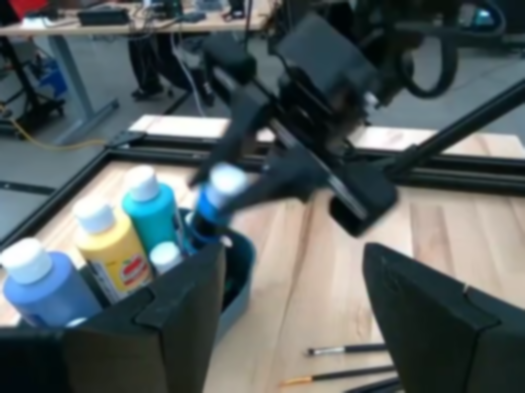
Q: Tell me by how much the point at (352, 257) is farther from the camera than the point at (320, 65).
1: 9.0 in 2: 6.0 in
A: 1
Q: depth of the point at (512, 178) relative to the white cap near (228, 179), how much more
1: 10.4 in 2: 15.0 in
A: 1
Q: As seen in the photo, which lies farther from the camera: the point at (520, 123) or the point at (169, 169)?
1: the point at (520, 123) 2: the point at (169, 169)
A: 1
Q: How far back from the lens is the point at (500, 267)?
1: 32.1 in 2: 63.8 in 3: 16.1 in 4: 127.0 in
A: 3
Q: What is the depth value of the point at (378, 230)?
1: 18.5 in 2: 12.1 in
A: 1
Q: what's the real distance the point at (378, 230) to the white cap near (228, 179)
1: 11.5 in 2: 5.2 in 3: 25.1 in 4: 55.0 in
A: 1
